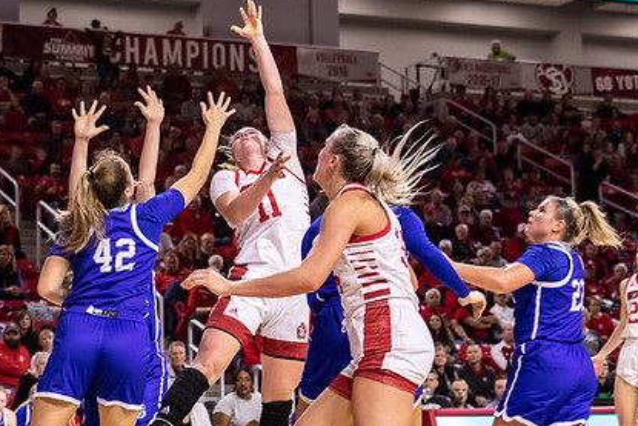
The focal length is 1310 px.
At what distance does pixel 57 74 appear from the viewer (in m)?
24.5

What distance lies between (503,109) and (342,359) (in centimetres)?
2057

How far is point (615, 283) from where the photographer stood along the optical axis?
66.4 feet

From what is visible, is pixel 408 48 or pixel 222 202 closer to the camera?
pixel 222 202

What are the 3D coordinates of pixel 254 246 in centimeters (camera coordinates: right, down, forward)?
(-39, 20, 787)

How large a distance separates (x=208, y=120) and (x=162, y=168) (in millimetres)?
13776

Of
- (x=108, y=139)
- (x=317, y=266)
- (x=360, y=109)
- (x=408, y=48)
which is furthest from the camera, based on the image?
(x=408, y=48)

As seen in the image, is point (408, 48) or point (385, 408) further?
point (408, 48)

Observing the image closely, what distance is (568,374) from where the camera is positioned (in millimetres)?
7606

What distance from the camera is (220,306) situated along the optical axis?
25.4 ft

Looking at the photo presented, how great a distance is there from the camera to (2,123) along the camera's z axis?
21157mm

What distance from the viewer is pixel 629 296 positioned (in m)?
12.7

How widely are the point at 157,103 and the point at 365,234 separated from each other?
1584 mm

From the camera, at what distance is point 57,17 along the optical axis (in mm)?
27878

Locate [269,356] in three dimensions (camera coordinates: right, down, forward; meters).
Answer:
(-0.30, 0.86, 7.88)

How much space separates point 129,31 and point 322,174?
22.4m

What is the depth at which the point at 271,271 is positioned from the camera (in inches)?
306

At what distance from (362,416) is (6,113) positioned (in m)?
16.8

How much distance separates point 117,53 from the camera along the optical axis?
2483 cm

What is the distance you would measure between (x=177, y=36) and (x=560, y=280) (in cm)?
1871

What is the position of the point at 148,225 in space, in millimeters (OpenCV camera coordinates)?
(-837, 61, 6387)

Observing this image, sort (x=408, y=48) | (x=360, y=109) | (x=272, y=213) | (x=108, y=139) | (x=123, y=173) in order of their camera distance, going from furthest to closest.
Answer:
(x=408, y=48), (x=360, y=109), (x=108, y=139), (x=272, y=213), (x=123, y=173)
